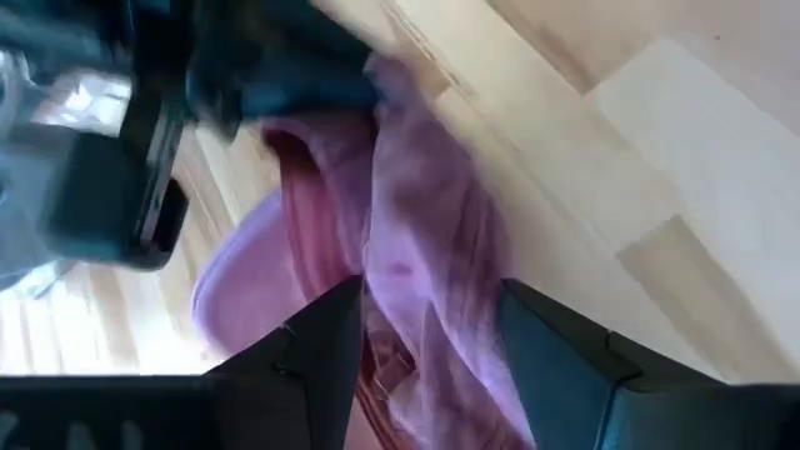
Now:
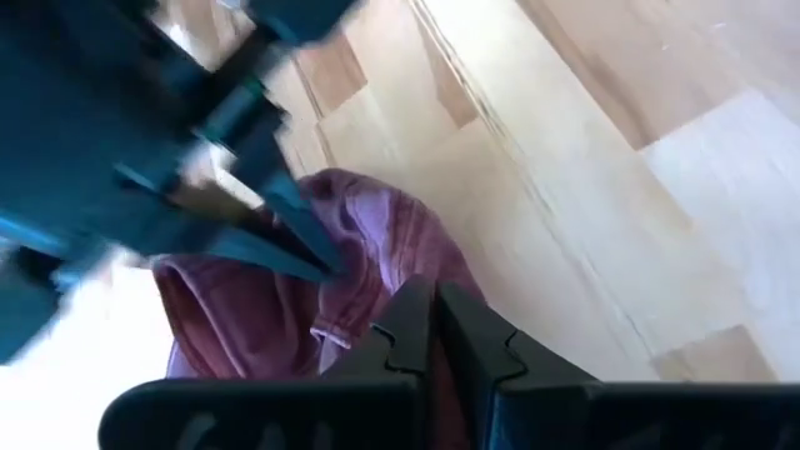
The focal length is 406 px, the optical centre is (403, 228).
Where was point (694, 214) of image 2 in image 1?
[633, 138]
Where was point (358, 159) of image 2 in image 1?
hidden
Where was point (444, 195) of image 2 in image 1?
hidden
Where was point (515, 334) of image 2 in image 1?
on the gripper
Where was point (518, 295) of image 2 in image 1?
[504, 226]
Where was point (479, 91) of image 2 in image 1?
[449, 66]
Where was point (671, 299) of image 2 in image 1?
[625, 206]
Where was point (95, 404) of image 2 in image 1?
hidden
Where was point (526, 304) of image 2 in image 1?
[512, 232]
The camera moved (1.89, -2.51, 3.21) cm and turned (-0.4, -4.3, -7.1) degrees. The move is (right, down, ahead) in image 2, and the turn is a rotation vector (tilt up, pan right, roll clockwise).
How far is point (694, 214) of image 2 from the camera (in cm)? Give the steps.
Same point in image 1: (633, 138)
Lens distortion: small
Corrected for the turn = (633, 138) rotated by (0.4, 4.3, 7.1) degrees = (686, 163)
Parallax in y = 163 - 214 = -51 px
Pixels from centre = 163 - 228 = -65 px
Depth = (focal length * move down - pixels from centre * move ahead) / parallax = (406 * (-2.51) - (-65) * 3.21) / (-51) = (-1019.06 - (-208.65)) / (-51) = -810.41 / (-51) = 15.9 cm
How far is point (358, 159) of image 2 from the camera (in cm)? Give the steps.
Same point in image 1: hidden, so can't triangulate
Estimated depth ≈ 25.0 cm
